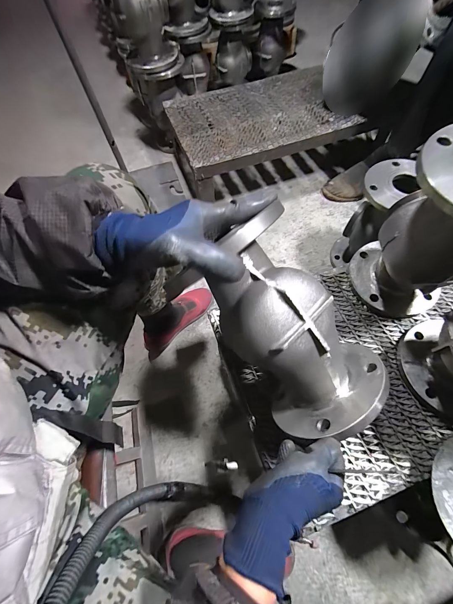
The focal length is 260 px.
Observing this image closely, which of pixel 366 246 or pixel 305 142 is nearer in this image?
pixel 366 246

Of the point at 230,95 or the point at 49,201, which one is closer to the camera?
the point at 49,201

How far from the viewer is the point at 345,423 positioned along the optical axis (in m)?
0.312

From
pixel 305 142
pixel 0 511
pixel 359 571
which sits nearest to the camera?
pixel 0 511

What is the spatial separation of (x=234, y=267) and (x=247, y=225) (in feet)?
0.145

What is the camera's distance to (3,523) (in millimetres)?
170

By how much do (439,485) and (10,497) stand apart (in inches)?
19.18

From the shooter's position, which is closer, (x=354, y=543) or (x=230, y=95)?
(x=354, y=543)

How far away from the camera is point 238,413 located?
0.631 m

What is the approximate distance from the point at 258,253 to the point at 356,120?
73.7 centimetres

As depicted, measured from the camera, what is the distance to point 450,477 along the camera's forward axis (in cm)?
35.9

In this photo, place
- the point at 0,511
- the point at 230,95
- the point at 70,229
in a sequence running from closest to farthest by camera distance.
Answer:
the point at 0,511 → the point at 70,229 → the point at 230,95

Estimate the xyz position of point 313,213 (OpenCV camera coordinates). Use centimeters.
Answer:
(29.9, -30.2, 89.5)

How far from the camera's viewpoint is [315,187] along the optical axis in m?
0.939

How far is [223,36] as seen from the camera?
0.983m

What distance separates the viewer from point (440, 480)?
0.358 meters

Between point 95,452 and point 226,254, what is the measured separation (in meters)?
0.376

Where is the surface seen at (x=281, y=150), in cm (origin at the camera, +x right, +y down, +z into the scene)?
(15.9, -43.6, 75.7)

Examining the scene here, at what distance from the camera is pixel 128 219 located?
0.827 ft

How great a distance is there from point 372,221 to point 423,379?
373 millimetres

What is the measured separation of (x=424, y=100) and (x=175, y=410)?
3.264 ft

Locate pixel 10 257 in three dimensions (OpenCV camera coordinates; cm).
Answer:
(-20.6, -4.3, 25.2)

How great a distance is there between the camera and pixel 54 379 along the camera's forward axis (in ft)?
1.037
